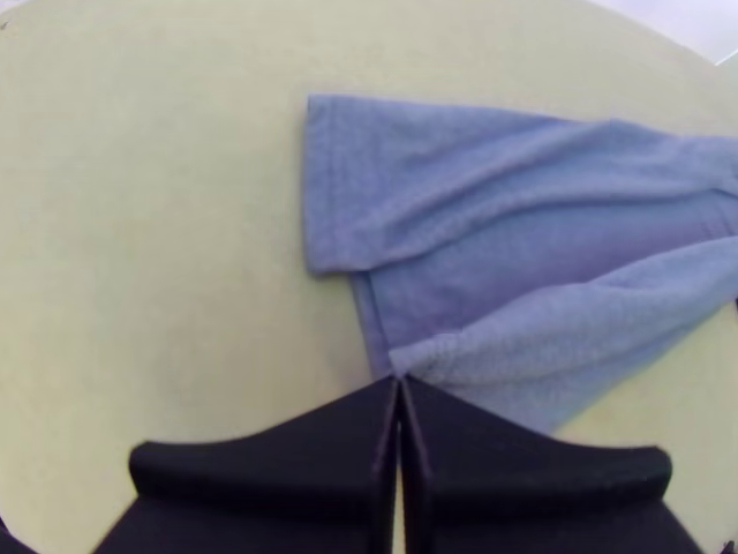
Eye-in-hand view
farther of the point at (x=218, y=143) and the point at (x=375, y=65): The point at (x=375, y=65)
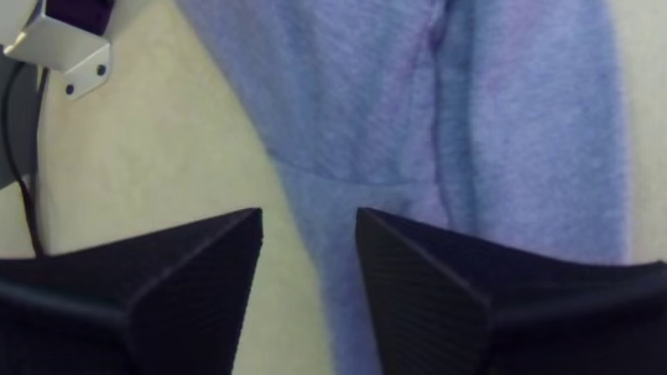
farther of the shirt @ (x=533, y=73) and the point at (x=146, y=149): The point at (x=146, y=149)
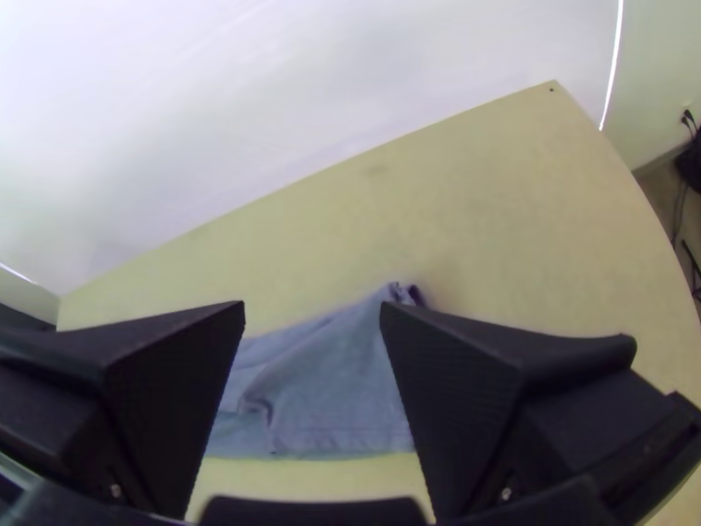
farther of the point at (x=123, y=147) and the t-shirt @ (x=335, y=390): The point at (x=123, y=147)
